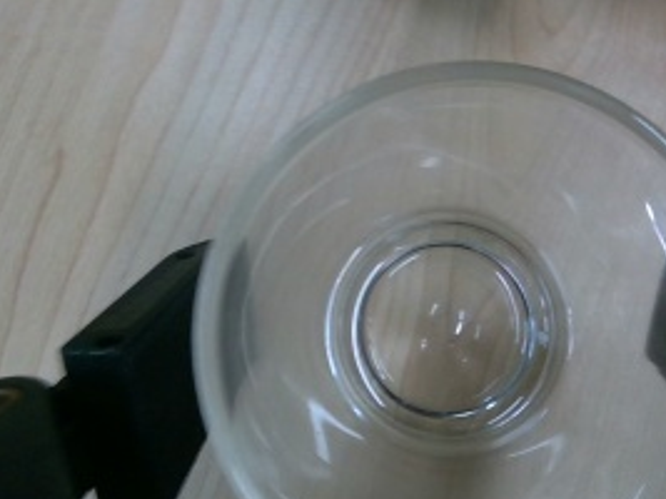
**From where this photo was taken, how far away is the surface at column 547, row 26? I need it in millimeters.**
Approximately 156 mm

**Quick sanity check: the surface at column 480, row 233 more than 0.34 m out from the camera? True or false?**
False

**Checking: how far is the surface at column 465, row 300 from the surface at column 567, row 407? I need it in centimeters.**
Approximately 3.8 cm

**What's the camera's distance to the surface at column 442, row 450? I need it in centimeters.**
Approximately 13.8 cm

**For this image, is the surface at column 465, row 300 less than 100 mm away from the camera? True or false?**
False

